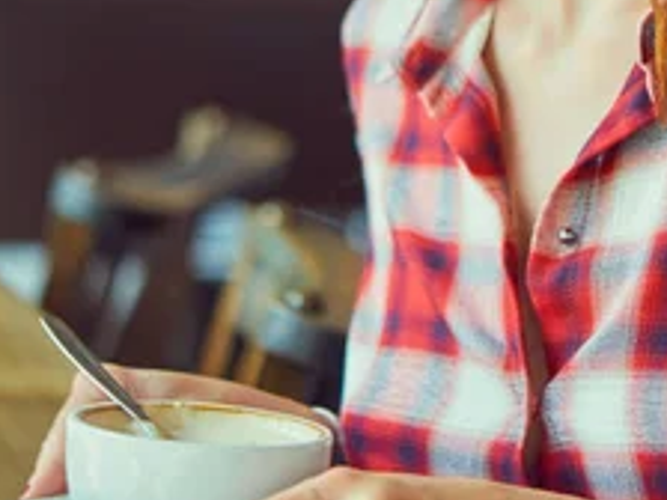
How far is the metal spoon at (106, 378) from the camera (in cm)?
147.1
